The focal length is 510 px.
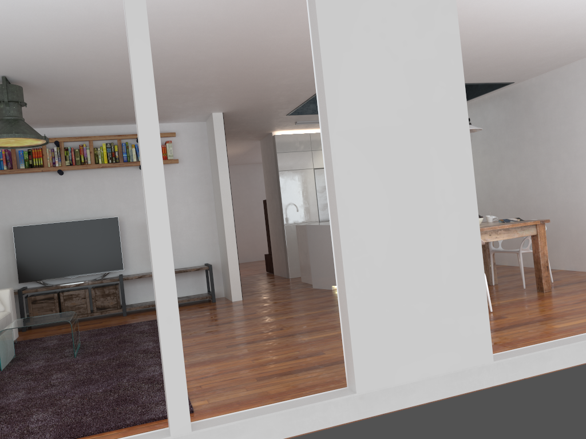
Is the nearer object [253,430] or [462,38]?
[253,430]

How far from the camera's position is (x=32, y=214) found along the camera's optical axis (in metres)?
6.47

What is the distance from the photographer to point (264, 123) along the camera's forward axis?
7810 mm

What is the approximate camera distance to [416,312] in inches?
98.7

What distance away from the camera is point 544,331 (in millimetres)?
3711

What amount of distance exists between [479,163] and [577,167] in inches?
68.7

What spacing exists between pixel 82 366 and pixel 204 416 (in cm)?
176

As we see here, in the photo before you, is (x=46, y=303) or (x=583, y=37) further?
(x=46, y=303)

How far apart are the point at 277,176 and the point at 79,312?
383 centimetres

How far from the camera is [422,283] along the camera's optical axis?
2.52 meters

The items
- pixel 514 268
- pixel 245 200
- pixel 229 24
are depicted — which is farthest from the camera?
pixel 245 200

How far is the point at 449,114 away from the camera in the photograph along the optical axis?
102 inches

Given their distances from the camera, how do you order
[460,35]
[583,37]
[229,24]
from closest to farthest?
[229,24]
[460,35]
[583,37]

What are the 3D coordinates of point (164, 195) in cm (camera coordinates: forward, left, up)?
(214, 54, 10)

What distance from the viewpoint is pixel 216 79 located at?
518cm

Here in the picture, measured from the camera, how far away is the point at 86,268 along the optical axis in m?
6.47

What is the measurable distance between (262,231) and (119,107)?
7.59 meters

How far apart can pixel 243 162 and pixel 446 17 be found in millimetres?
10200

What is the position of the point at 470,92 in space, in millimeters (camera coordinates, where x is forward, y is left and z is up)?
(7556, -2646, 1896)

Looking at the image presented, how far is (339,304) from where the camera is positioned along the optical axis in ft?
8.15

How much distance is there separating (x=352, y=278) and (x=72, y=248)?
506cm

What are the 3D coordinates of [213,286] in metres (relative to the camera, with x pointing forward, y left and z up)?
(6.79, 1.06, -0.89)

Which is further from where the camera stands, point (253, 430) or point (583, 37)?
point (583, 37)
